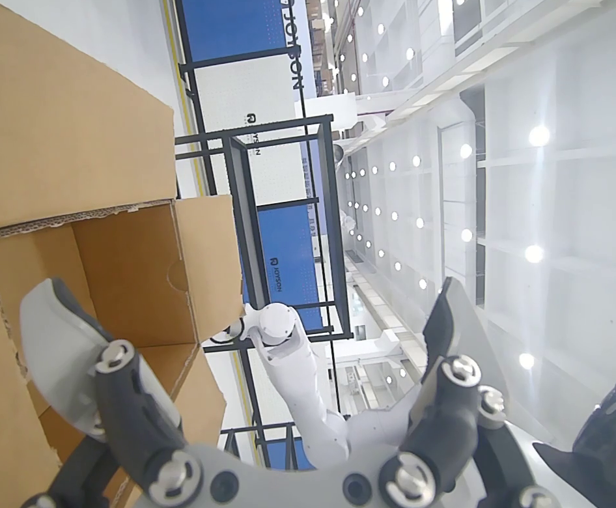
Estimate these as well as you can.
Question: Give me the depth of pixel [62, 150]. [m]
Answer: approx. 0.198 metres

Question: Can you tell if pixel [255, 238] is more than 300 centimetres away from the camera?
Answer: no

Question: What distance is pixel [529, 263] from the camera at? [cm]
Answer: approx. 436.2 centimetres

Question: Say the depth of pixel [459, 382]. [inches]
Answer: approx. 3.1 inches

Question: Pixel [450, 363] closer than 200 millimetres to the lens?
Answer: yes

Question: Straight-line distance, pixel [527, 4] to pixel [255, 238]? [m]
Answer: approx. 4.902 metres

